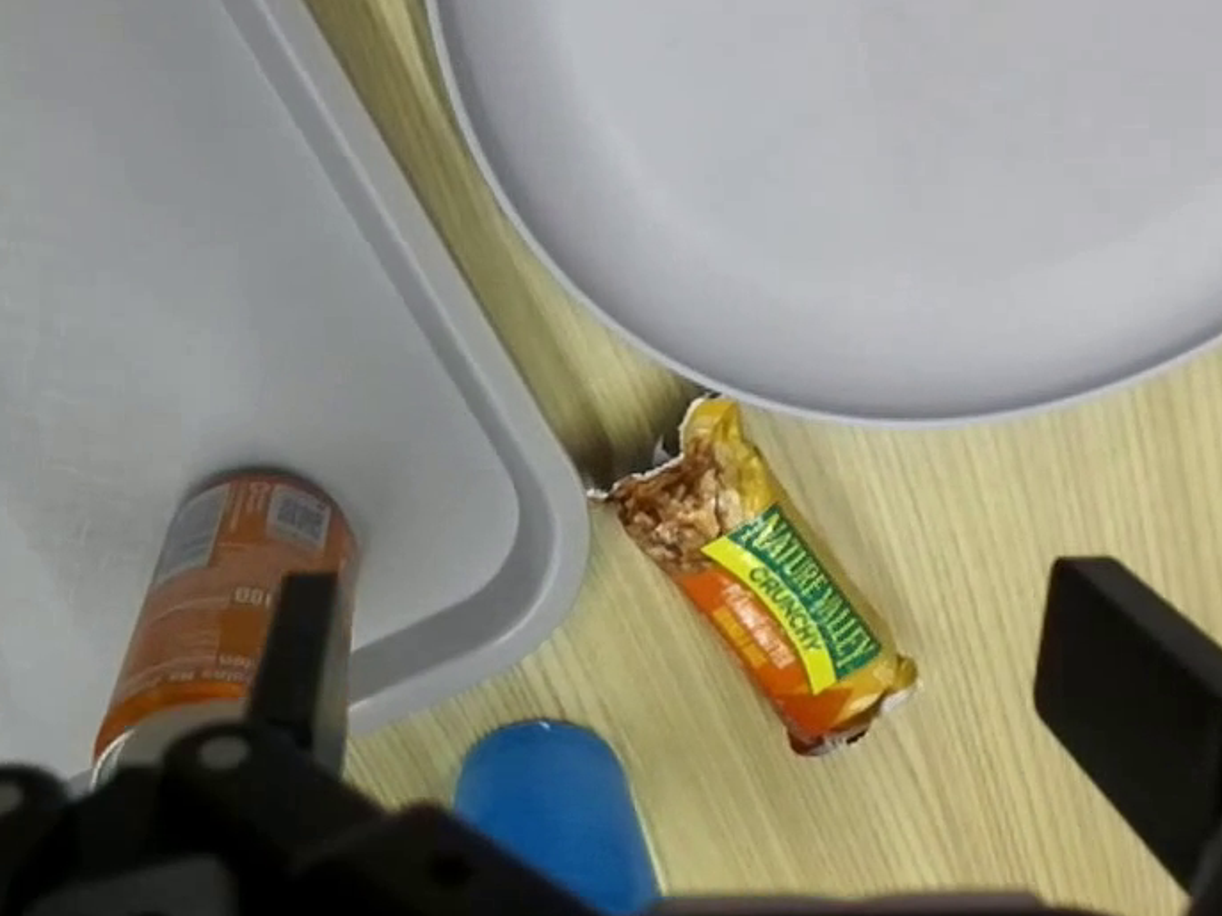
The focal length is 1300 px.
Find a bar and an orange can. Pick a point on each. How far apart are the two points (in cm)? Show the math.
Bar: pixel (776, 602), depth ≈ 37.1 cm
Orange can: pixel (228, 602), depth ≈ 31.9 cm
Gap across the image ≈ 14.8 cm
Depth gap = 37.1 - 31.9 = 5.2 cm
Straight-line distance = sqrt(gap across the image^2 + depth gap^2) = sqrt(14.8^2 + 5.2^2) = 15.7 cm
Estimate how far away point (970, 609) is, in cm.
40.8
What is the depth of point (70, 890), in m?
0.099
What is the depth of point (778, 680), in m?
0.386
